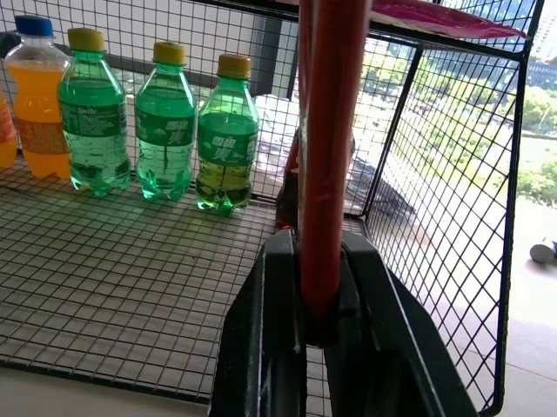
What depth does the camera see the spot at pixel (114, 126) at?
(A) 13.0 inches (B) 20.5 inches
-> (A)
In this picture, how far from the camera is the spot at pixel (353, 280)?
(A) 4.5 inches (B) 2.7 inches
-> (B)
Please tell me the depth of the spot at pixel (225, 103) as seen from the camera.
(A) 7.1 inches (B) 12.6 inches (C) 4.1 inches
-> (B)
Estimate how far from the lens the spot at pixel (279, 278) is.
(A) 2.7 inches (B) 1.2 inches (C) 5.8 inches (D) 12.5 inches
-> (A)
